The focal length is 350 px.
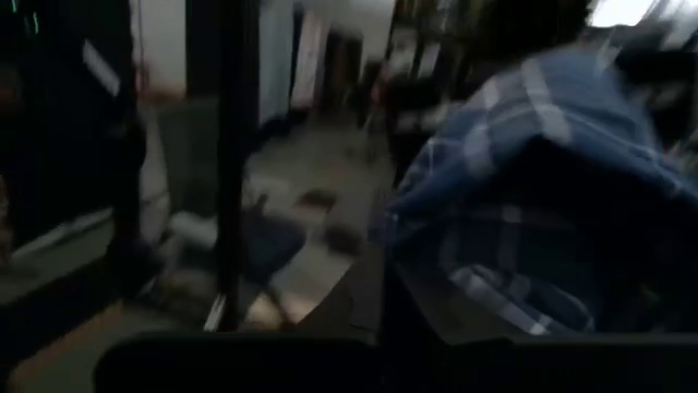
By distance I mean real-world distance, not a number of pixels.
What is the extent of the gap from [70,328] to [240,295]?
1555mm

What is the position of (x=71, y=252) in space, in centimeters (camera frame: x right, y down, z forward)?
(-178.4, 34.3, 223.5)

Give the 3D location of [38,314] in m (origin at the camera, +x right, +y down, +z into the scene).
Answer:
(-1.561, 0.578, 1.752)

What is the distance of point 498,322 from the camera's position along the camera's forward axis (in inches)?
2.44

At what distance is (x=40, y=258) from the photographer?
7.054 ft

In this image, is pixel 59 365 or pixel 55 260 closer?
pixel 59 365

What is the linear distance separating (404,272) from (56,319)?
7.534 feet

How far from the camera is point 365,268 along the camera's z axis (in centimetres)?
8.8

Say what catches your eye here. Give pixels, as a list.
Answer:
- plaid cloth (534,186)

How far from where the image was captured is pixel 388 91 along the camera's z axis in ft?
0.81

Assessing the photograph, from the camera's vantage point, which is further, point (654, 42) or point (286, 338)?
point (654, 42)

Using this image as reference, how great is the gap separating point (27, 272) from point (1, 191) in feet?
1.57

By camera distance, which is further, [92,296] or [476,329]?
[92,296]

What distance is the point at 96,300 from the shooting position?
1.90 meters

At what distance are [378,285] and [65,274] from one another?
8.597 feet

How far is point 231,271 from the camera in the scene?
2.330 ft

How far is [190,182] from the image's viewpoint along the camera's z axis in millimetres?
1589

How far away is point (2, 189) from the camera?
199.2 centimetres
